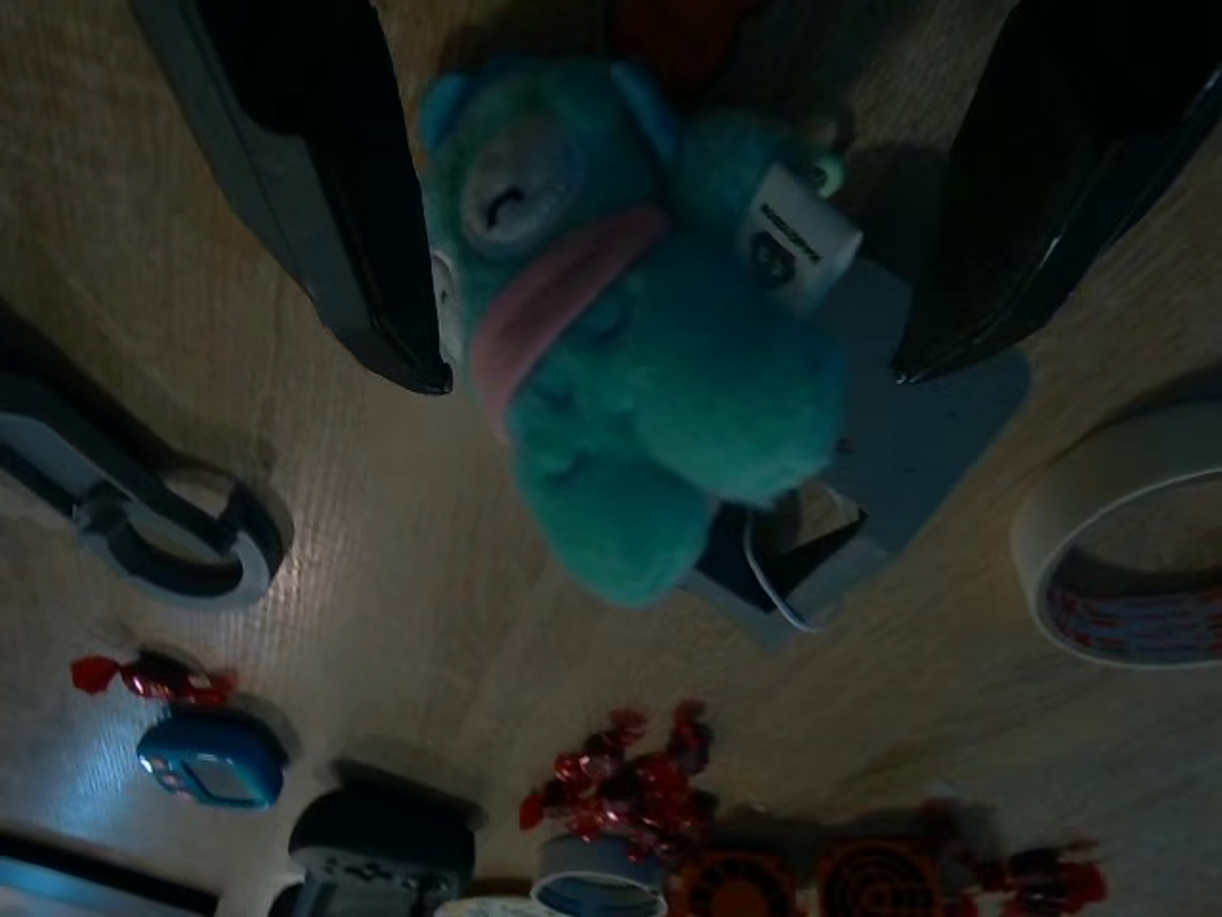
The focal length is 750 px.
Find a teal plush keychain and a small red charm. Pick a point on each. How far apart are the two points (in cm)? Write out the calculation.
Teal plush keychain: at (634, 262), depth ≈ 11.5 cm
Small red charm: at (155, 677), depth ≈ 32.2 cm
Offset in the image plane ≈ 23.4 cm
Depth offset = 32.2 - 11.5 = 20.7 cm
Straight-line distance = √(offset in the image plane² + depth offset²) = √(23.4² + 20.7²) = 31.2 cm
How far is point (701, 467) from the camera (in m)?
0.112
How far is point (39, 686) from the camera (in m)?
0.356
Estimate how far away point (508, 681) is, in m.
0.306
